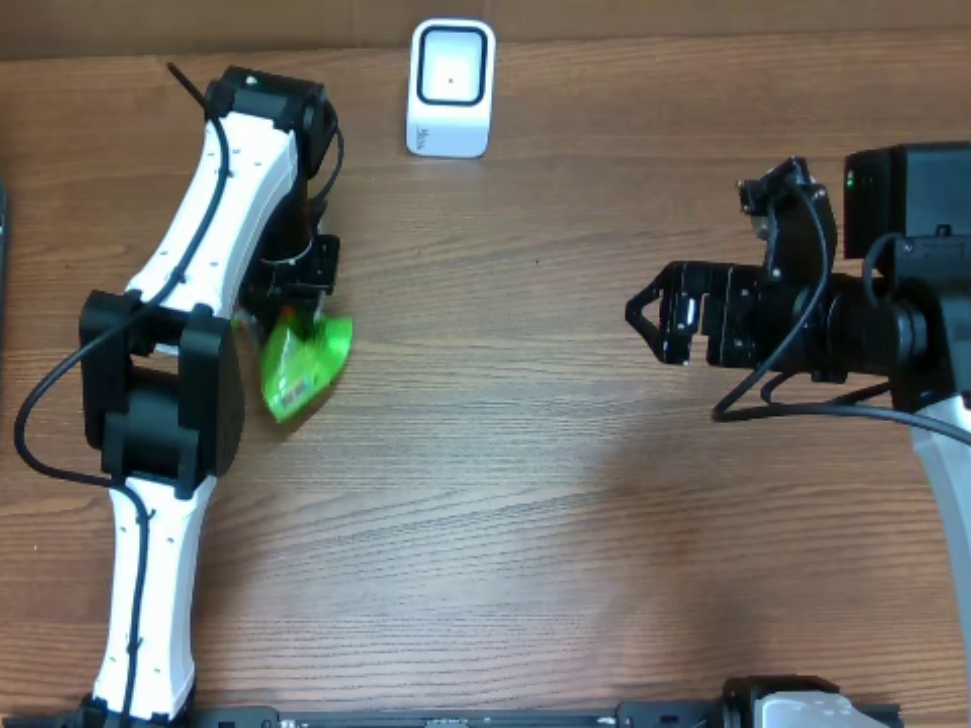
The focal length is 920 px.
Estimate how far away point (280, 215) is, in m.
0.753
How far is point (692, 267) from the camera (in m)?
0.594
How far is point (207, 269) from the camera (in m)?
0.587
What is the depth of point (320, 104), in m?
0.699
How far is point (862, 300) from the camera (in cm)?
48.0
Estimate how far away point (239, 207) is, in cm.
61.8
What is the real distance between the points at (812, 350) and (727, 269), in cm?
7.1
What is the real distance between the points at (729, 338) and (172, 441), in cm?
36.0
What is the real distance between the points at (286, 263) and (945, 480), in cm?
51.6
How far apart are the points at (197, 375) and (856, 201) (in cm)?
39.1
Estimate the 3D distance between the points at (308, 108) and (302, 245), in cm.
13.9
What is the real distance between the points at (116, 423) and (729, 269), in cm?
40.2
